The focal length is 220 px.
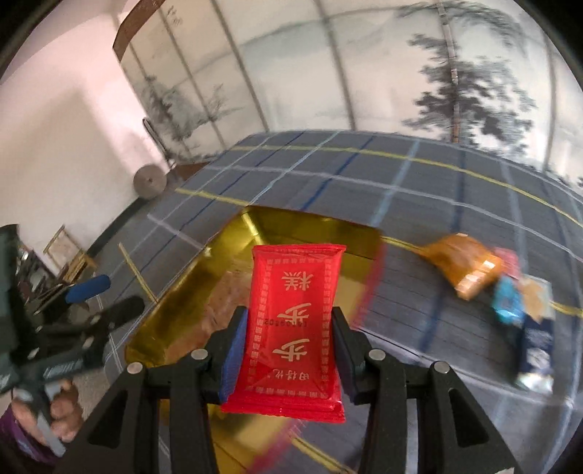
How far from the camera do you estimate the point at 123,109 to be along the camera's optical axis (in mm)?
1798

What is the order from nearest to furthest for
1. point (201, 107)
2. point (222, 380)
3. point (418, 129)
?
point (222, 380) → point (418, 129) → point (201, 107)

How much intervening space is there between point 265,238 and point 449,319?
0.234 m

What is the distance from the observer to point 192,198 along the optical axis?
1.542 ft

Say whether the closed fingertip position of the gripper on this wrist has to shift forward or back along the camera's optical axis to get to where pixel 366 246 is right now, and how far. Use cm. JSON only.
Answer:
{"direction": "forward", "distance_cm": 8.1}

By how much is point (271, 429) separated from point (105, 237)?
3.231 meters

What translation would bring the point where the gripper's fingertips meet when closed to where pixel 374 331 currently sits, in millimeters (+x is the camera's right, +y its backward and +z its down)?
(74, -45, 32)

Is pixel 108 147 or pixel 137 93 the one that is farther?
pixel 108 147

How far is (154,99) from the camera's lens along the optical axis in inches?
53.22

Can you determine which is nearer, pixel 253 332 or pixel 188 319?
pixel 253 332

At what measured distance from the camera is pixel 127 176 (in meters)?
2.268

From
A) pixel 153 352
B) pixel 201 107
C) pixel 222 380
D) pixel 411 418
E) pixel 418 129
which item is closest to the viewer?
pixel 222 380

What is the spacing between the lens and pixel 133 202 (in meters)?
2.456

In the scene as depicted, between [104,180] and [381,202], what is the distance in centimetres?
310.6

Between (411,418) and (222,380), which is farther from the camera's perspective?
(411,418)

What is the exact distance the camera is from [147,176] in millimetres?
2376

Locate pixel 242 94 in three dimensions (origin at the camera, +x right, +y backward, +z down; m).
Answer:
(-0.256, -1.029, -0.898)

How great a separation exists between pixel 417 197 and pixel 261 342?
0.918ft

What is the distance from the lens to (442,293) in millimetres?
172

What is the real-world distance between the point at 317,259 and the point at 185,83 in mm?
1705

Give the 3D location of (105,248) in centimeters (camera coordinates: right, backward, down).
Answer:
(-235.5, -220.8, -5.7)

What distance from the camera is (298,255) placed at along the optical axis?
0.435 feet

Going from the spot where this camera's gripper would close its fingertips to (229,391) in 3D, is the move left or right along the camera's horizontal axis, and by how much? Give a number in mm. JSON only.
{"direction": "left", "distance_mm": 23}

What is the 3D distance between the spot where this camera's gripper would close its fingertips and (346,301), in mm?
92

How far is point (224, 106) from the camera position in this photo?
116.2 centimetres

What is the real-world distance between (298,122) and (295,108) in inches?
3.13

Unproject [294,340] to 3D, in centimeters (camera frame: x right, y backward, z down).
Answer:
(0.4, -10.9, 4.5)
